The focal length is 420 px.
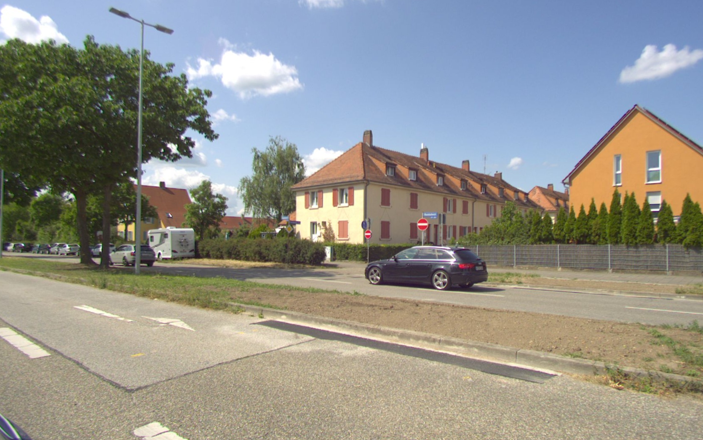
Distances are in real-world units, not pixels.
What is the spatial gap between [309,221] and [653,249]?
26.2 meters

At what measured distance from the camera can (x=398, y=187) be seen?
3636 cm

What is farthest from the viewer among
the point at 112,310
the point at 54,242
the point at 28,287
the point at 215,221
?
the point at 54,242

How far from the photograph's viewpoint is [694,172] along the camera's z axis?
2818 centimetres

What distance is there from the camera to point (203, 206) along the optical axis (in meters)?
37.7

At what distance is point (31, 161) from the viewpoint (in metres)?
18.6

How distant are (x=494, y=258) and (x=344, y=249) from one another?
18.7 m

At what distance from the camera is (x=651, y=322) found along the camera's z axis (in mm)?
7764

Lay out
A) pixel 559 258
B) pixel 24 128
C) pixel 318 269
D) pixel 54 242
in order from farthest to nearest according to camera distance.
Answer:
pixel 54 242
pixel 318 269
pixel 559 258
pixel 24 128

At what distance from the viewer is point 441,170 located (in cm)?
4772

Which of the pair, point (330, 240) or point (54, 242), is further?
point (54, 242)

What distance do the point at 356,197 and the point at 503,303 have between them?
2416cm

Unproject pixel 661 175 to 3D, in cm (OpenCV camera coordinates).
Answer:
(2171, -305, 2946)

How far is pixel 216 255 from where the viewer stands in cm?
3438

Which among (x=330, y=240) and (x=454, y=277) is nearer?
(x=454, y=277)

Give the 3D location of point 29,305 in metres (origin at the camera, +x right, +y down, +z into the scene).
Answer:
(-7.81, 2.02, 10.17)

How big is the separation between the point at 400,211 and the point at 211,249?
1648cm

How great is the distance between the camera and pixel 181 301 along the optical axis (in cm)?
986

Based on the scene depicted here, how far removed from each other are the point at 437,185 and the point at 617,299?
3130 cm

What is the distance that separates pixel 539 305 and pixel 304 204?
30056 mm

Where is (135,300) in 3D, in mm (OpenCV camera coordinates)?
(-5516, 1994, 10704)

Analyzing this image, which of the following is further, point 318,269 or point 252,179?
point 252,179

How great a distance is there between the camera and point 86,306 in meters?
9.93
